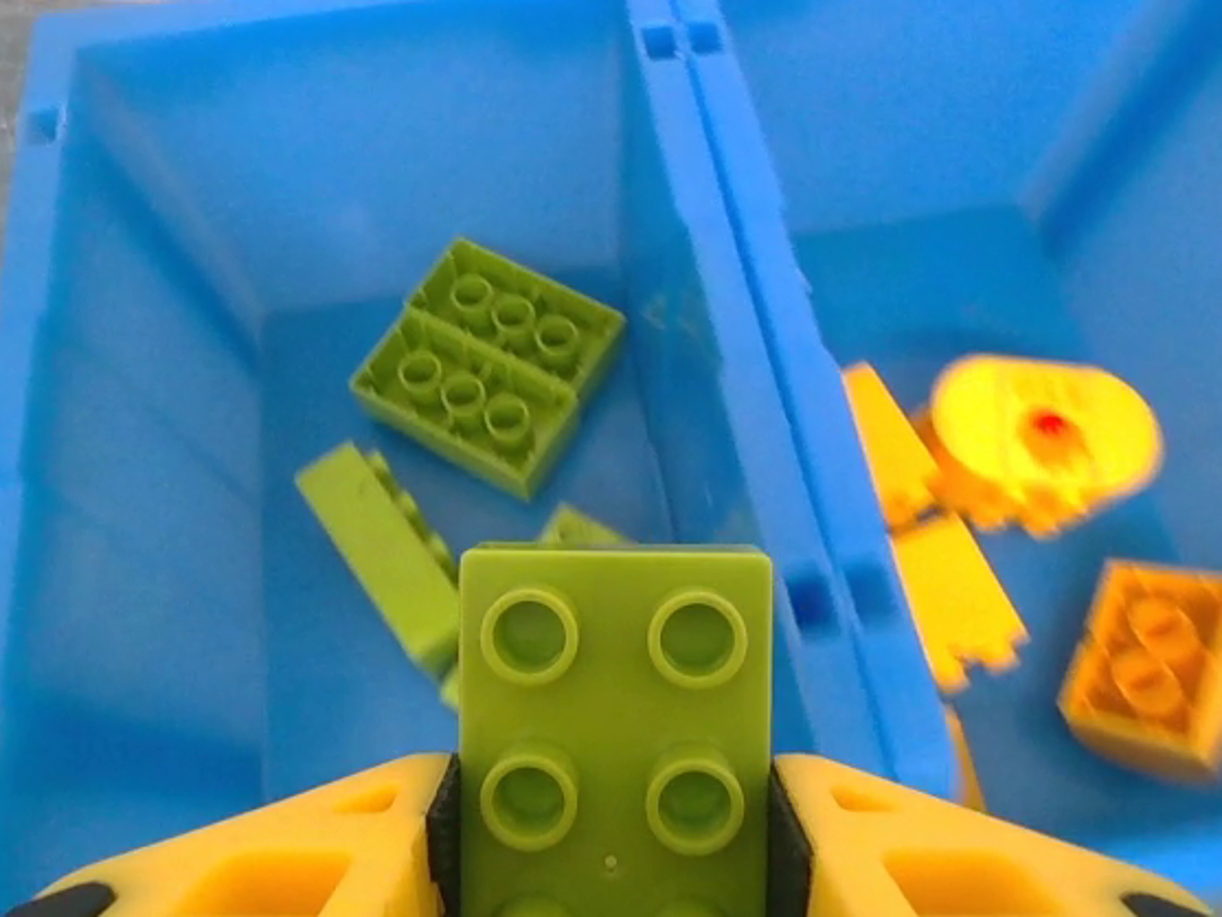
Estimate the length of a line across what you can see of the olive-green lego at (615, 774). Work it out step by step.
Real size ≈ 3.1 cm
Opposite edges: (459, 774), (775, 774)
Size in pixels = 775 − 459 = 316 px
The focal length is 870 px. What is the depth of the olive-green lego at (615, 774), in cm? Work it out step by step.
Distance from the camera = focal length × real size / size in pixels = 870 × 3.1 / 316 = 8.5 cm
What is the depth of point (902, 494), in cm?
24.0
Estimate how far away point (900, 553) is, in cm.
24.5
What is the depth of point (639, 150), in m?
0.22
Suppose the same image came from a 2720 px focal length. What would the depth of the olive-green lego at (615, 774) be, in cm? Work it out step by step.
Distance from the camera = focal length × real size / size in pixels = 2720 × 3.1 / 316 = 26.7 cm
